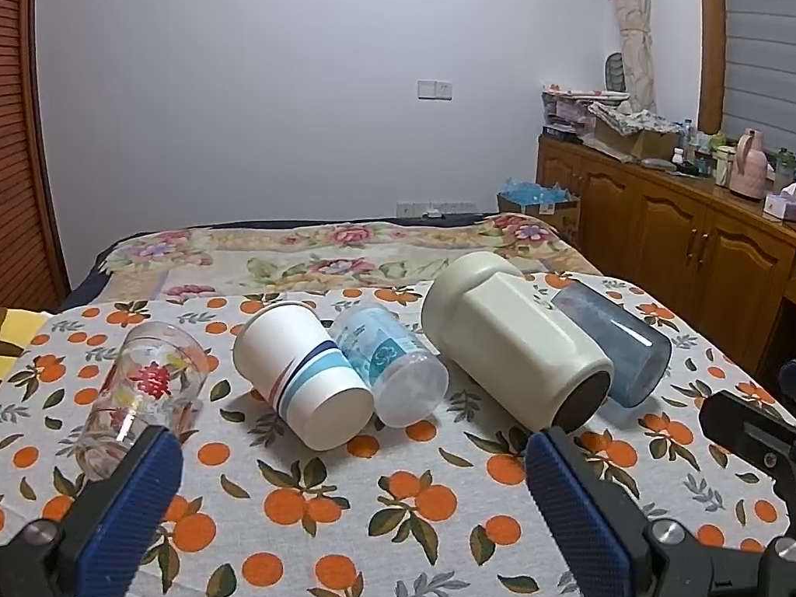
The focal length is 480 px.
Physically, the paper cup seen at (288,355) is about 10.2 cm in length.
From the image, the width of the paper cup seen at (288,355) is estimated at 5.4 cm.
The camera is separated from the paper cup seen at (288,355) by 29.1 cm.
The distance from the camera to the floral quilt seen at (322,257) is 128.5 cm.
The paper cup seen at (288,355) lies at a distance from the floral quilt seen at (322,257) of about 100.7 cm.
